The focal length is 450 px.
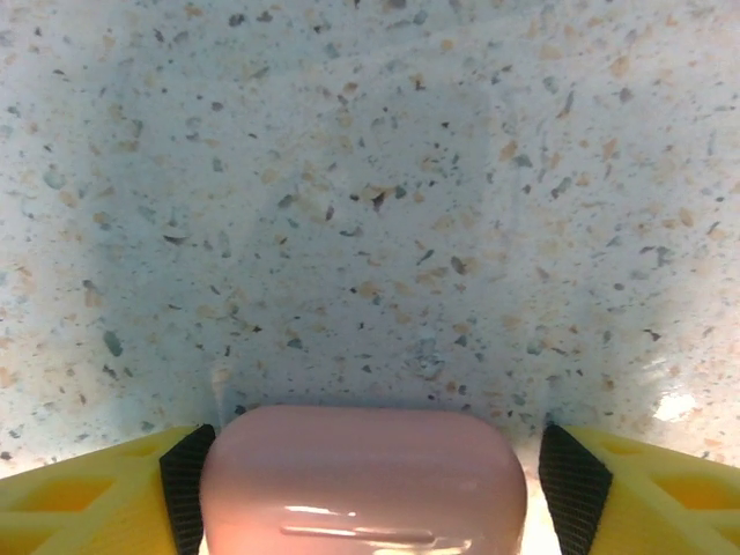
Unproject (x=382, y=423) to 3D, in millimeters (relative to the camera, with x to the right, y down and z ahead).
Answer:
(2, 25, 81)

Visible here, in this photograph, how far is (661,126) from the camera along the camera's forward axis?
75 mm

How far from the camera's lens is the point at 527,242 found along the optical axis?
8.2cm

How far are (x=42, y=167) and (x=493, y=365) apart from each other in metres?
0.09

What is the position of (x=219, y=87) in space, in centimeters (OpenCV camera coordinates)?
(-2.6, -3.4, 7.8)

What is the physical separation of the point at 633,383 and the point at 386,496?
53 mm

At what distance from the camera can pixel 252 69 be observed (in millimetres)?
77

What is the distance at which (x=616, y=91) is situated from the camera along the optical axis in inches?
2.92

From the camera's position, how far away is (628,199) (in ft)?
0.26

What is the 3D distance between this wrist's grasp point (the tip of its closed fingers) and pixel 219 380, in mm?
36

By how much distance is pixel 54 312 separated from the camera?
9.2 cm

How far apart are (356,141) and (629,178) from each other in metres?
0.05

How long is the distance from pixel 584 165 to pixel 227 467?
3.15 inches

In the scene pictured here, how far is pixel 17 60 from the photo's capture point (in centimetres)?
7.9

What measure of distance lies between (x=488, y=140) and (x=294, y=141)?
34mm

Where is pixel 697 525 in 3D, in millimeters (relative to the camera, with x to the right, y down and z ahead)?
(40, 30, 55)

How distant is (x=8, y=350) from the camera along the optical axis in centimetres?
9.5

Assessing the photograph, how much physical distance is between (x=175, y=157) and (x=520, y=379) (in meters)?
0.08

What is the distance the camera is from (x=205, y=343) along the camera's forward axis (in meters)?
0.09

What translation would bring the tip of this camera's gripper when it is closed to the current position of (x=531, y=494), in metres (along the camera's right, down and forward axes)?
(0.033, 0.011, 0.003)

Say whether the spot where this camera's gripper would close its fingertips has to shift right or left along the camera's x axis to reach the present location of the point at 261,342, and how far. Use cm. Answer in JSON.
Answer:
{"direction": "left", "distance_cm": 2.3}
